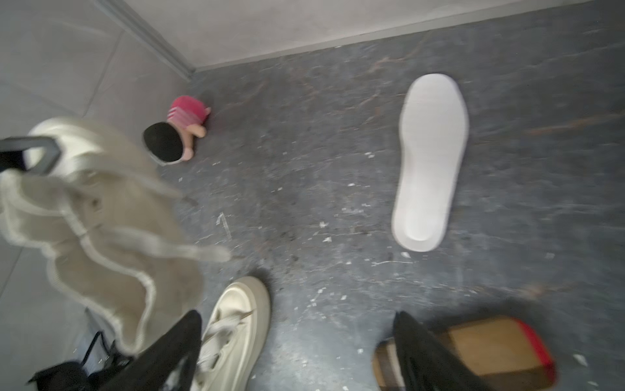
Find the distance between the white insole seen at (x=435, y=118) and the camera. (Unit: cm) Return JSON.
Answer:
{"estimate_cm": 31.0}
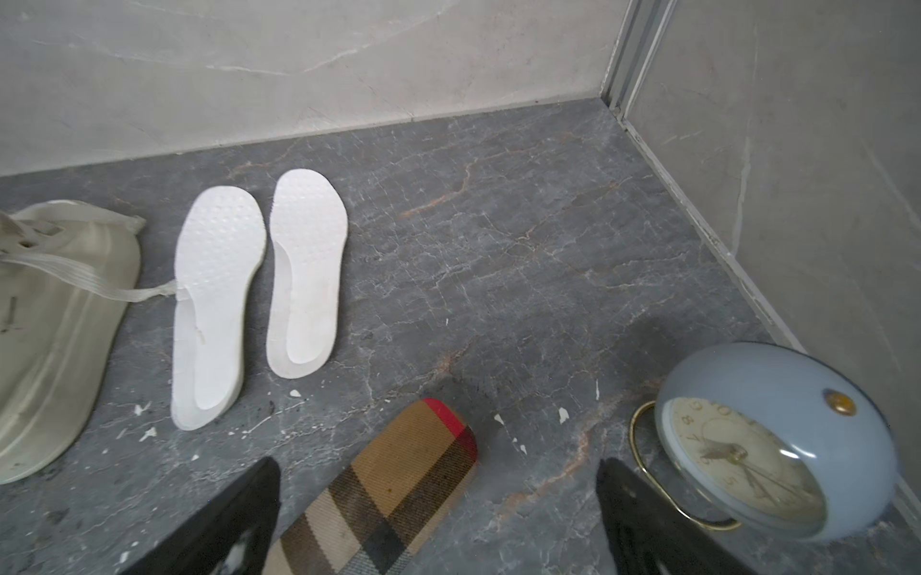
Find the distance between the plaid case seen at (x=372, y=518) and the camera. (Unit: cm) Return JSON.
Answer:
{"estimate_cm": 18.1}
